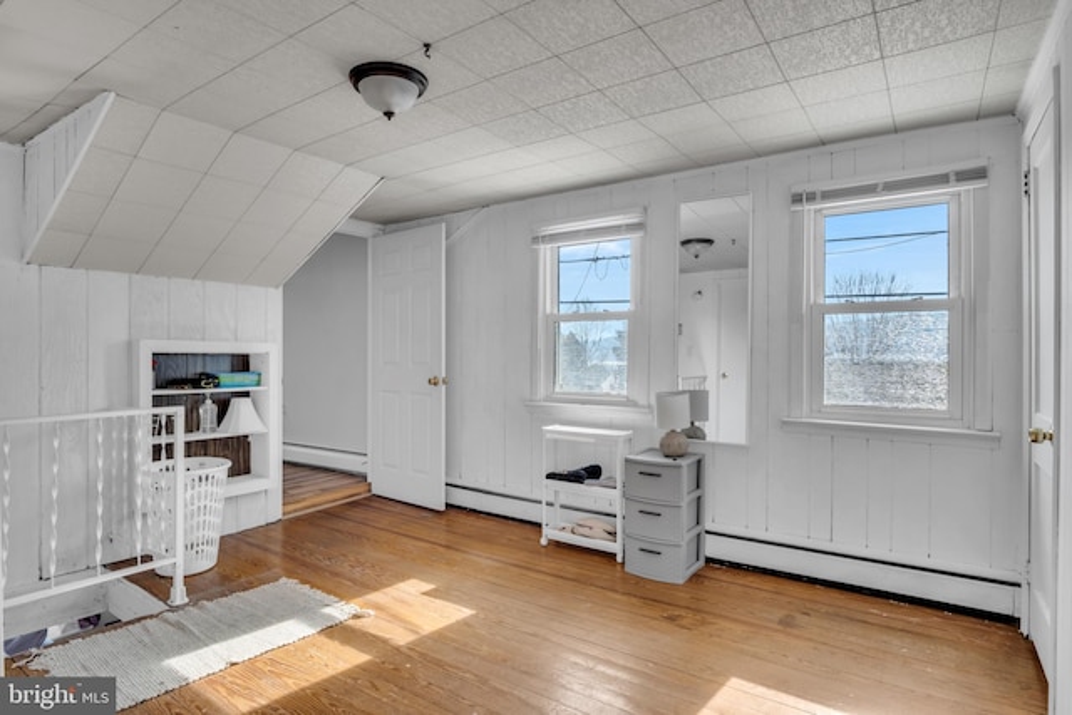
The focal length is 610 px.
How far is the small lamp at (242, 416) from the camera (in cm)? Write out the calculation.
Edge pixels: (218, 428), (267, 428)
Actual span ~ 34.2 cm
Span in the image = 267 - 218 = 49 px
Depth = focal length * actual span / span in the image = 610 * 34.2 / 49 = 425.8 cm
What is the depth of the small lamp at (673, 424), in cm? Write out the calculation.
Edge pixels: (671, 391), (676, 458)
Actual span ~ 39.3 cm
Span in the image = sqrt((676 - 671)**2 + (458 - 391)**2) = 67 px
Depth = focal length * actual span / span in the image = 610 * 39.3 / 67 = 357.8 cm
